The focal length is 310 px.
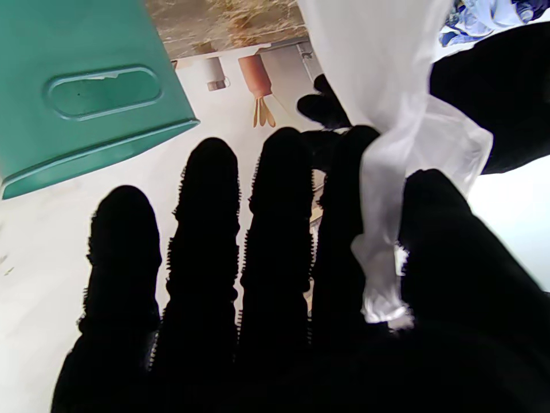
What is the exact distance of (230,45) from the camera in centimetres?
59.9

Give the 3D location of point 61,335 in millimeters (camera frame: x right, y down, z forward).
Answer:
(-375, 226, 536)

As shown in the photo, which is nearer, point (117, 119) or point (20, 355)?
point (117, 119)

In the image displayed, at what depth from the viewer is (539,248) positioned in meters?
1.996

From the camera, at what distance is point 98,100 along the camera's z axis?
216 millimetres

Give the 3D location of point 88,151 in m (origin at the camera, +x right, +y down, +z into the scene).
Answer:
(-0.126, -0.037, 0.207)

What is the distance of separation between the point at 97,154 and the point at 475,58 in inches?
17.18

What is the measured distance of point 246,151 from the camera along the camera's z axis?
0.743 m

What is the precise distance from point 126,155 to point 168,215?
0.230 metres

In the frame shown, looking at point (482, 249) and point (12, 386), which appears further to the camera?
point (12, 386)

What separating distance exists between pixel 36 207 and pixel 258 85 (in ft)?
1.747

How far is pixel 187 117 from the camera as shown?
265 mm

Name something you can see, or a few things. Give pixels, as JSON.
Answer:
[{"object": "film", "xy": [396, 171]}]

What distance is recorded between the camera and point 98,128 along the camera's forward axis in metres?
0.214

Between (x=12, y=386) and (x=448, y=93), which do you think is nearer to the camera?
(x=448, y=93)

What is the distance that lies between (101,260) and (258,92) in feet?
2.413

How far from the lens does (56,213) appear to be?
0.528 metres

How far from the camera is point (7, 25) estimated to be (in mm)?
190
